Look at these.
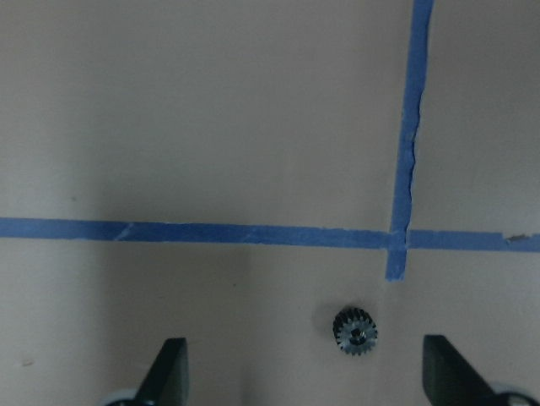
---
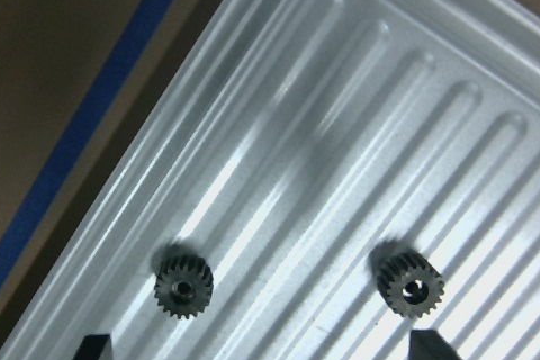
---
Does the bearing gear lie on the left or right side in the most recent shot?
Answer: Left
